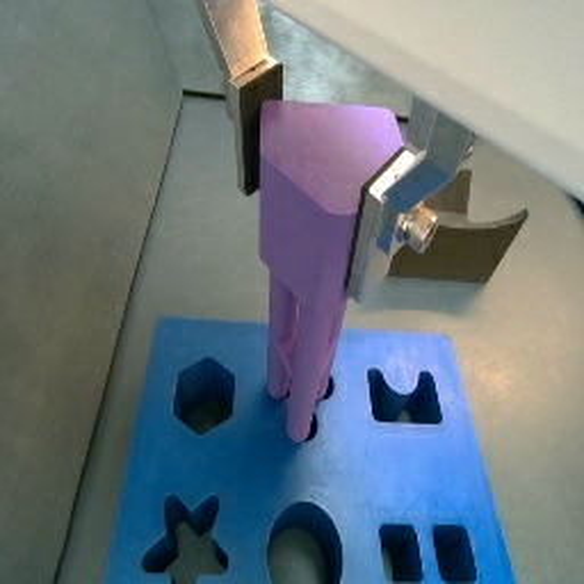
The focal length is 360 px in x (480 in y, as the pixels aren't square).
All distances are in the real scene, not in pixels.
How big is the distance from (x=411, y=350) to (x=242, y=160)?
18.5 centimetres

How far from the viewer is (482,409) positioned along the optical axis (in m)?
0.311

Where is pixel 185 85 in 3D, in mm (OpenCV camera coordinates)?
(-141, -224, 506)

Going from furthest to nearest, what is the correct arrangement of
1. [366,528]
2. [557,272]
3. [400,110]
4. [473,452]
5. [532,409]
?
[400,110]
[557,272]
[532,409]
[473,452]
[366,528]

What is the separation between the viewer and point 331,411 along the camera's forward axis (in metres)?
0.243

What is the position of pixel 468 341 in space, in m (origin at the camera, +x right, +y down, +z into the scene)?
(0.178, 0.034, 0.345)

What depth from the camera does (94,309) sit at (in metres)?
0.290

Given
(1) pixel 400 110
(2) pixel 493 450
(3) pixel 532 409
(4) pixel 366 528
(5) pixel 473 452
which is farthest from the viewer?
(1) pixel 400 110

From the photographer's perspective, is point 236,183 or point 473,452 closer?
point 473,452

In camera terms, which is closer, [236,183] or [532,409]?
[532,409]

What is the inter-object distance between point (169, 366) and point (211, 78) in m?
0.372

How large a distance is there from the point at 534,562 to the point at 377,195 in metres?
0.263

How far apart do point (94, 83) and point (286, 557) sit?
0.370 meters

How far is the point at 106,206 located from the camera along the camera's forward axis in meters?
0.329

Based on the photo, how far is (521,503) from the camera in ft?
0.902

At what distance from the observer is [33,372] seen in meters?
0.238

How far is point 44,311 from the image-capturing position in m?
0.255

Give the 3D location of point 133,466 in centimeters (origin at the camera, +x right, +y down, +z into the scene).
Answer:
(-9.1, 7.8, 21.4)

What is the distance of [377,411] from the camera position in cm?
28.2

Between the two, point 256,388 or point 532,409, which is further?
point 532,409

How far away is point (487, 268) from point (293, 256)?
29.7 centimetres

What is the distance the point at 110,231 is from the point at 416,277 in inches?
11.97

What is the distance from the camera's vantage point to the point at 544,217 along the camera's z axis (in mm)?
449
